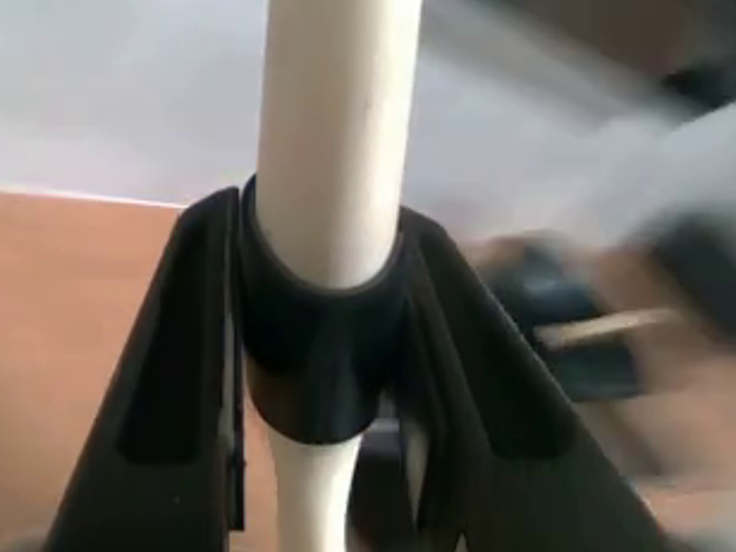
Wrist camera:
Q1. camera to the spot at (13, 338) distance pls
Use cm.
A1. 62.0

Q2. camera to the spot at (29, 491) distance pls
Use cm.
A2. 54.0

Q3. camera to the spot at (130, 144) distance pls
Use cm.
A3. 80.4

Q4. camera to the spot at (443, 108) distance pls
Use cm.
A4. 104.7

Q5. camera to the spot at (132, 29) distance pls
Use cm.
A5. 68.8

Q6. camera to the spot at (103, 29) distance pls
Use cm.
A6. 66.8

